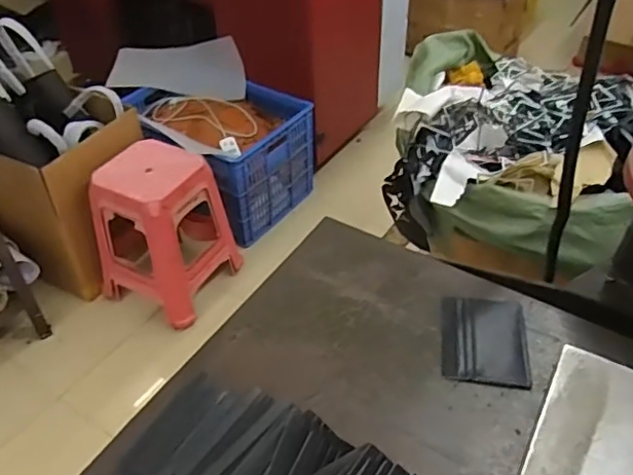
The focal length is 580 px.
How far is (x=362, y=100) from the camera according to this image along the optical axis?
2.48 meters

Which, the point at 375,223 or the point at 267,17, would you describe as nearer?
the point at 267,17

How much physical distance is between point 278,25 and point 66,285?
44.37 inches

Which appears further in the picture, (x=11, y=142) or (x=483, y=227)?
(x=11, y=142)

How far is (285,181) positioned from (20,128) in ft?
2.94

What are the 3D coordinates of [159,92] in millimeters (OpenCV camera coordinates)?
(-624, -579, 2305)

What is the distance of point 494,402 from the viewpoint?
21.20 inches

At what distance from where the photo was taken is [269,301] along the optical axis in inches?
24.79

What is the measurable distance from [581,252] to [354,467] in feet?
2.69

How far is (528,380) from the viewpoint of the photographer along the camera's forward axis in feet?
1.82

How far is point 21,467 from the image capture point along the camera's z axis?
1.65 metres

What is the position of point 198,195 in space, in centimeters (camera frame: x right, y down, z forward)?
(-35.4, -12.5, 174.2)

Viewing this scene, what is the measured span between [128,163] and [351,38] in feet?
3.33

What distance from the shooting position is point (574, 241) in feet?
3.64

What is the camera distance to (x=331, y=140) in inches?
91.96

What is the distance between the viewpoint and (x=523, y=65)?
146.9cm

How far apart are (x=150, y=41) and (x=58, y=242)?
1.10 m

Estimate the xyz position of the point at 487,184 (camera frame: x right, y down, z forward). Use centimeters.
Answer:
(32.8, -10.1, 110.8)

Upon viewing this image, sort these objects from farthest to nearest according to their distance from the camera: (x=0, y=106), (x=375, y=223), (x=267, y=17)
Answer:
(x=375, y=223), (x=267, y=17), (x=0, y=106)

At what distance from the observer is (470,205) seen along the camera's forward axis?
115.6 centimetres

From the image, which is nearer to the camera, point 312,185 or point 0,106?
point 0,106

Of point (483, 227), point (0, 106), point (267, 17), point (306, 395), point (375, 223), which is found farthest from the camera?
point (375, 223)

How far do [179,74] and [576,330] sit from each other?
1.98m
